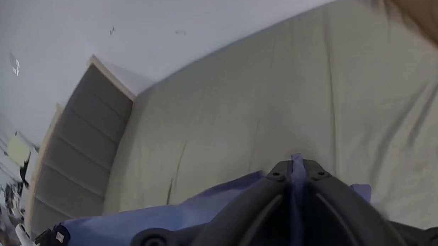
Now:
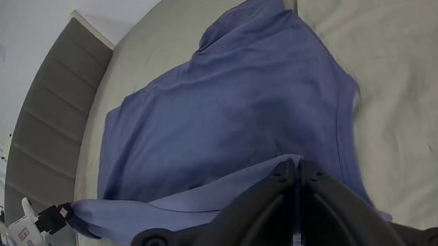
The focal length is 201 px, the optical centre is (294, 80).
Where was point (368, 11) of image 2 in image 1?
[394, 193]
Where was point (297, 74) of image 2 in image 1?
hidden
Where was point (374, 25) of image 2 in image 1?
[395, 209]
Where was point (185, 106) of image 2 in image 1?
hidden
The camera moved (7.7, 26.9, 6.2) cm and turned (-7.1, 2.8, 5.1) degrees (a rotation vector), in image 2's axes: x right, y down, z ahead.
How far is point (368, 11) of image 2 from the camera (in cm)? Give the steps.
Same point in image 1: (394, 193)
Lens distortion: too large to triangulate
Estimated depth ≈ 29.1 cm
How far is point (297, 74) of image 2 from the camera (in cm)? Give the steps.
Same point in image 1: hidden, so can't triangulate
Estimated depth ≈ 27.4 cm
